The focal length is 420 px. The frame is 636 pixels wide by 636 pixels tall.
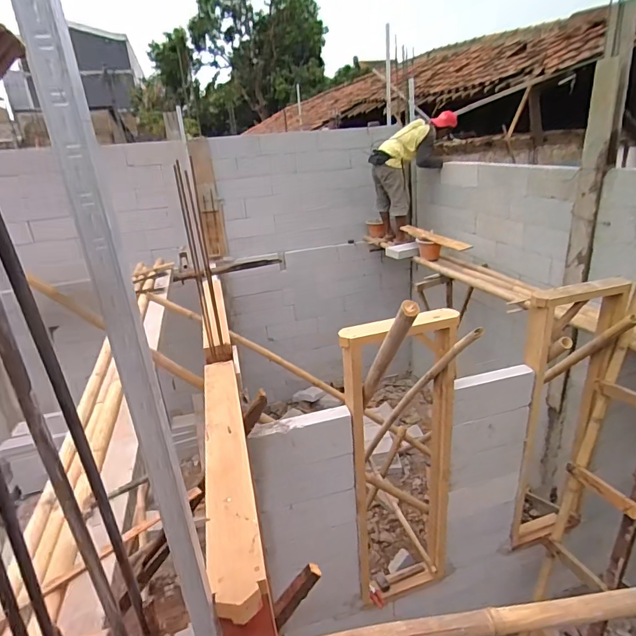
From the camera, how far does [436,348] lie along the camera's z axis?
1763 mm

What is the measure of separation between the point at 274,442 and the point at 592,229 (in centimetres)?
211.5

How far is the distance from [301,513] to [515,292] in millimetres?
1860

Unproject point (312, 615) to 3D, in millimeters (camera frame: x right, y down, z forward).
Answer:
(-28, 1469, 2123)

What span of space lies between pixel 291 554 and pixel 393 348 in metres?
1.07

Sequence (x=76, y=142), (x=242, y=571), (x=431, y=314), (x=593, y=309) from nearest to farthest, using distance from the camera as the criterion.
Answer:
(x=76, y=142) → (x=242, y=571) → (x=431, y=314) → (x=593, y=309)

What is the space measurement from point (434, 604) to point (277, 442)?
1292 millimetres

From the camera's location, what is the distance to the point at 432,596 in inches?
85.37

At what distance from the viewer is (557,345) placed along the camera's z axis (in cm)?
180.1

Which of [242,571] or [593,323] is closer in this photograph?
[242,571]

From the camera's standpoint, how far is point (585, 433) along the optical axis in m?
2.15

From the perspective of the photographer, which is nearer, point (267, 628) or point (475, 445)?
point (267, 628)

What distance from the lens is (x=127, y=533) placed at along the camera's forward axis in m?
1.25

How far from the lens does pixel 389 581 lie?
7.013ft

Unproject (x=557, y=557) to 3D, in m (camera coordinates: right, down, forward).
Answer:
(1.185, 1.180, 2.095)

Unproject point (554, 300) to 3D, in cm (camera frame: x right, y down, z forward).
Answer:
(101.7, -7.5, 180.2)

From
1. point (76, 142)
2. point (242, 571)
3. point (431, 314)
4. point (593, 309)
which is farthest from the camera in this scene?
point (593, 309)

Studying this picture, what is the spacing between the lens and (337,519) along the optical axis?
1.87 meters

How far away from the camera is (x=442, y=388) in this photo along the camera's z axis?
1816 millimetres

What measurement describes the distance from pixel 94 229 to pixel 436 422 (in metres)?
1.71

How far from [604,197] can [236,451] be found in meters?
2.32

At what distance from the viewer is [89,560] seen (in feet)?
0.81

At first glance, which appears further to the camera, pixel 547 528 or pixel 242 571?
pixel 547 528
